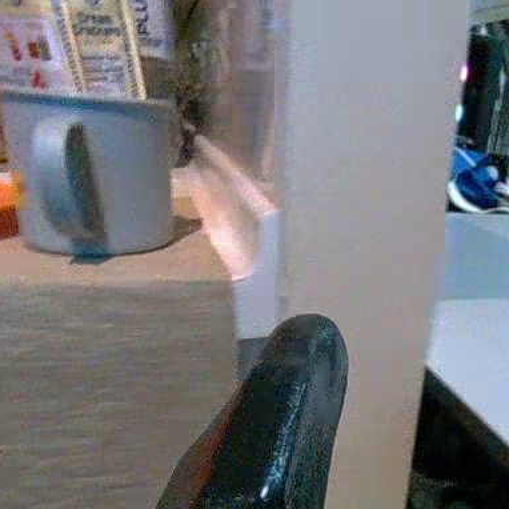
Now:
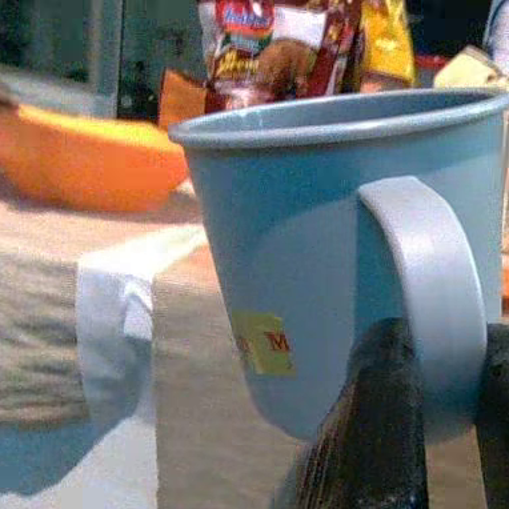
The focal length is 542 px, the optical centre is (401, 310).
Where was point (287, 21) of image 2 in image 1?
out of view
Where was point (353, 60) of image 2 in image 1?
out of view
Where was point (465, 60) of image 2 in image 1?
out of view
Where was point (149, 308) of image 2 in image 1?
out of view
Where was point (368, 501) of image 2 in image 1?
on the gripper
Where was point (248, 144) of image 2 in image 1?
moved
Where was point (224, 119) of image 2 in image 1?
out of view
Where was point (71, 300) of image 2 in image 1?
out of view
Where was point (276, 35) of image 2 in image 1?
out of view
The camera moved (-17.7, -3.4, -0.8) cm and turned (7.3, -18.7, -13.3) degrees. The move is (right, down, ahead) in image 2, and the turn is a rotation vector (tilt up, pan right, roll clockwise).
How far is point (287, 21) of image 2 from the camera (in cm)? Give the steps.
In image 1: out of view, so can't triangulate
Depth ≈ 61.3 cm
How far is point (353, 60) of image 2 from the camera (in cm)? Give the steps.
In image 1: out of view, so can't triangulate
Depth ≈ 64.7 cm
